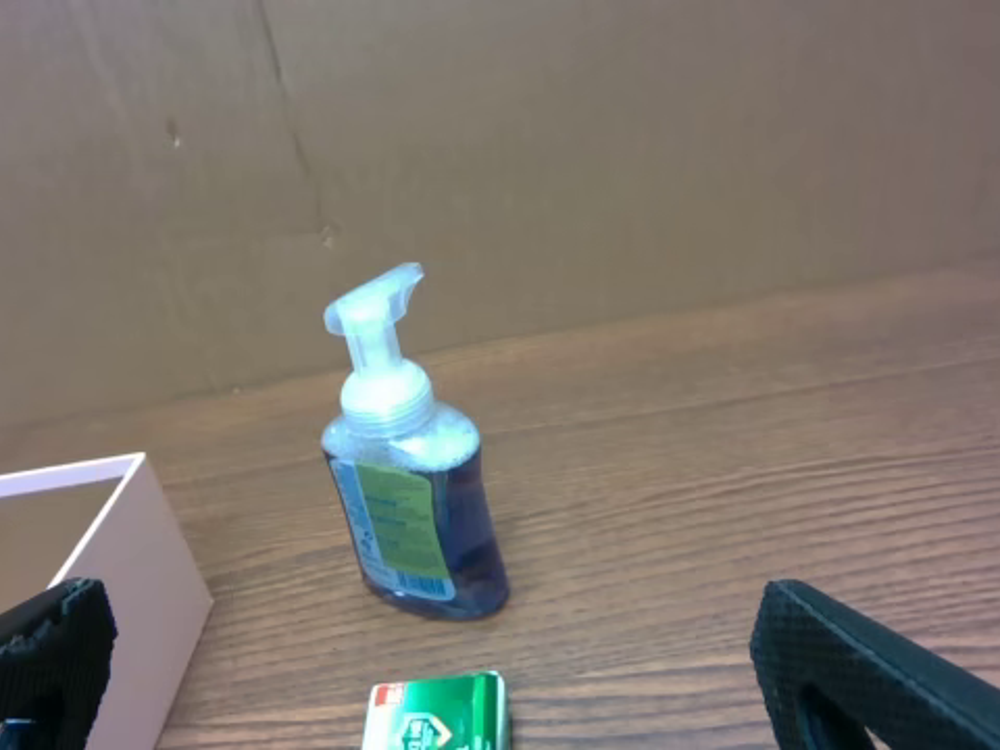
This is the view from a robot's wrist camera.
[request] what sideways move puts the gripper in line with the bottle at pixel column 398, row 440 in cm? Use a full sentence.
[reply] With respect to the gripper tips, the lateral displacement of the bottle at pixel column 398, row 440 is 1.2cm to the left.
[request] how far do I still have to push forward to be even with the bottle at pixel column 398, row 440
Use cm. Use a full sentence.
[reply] Moving straight along its axis, the tool tip reaches the level of the bottle at pixel column 398, row 440 after 19.1cm.
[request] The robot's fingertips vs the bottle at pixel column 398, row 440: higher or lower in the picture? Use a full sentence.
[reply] The robot's fingertips are lower in the picture.
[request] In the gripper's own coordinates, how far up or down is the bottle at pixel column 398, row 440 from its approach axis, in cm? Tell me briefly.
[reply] Shift 8.3cm down.
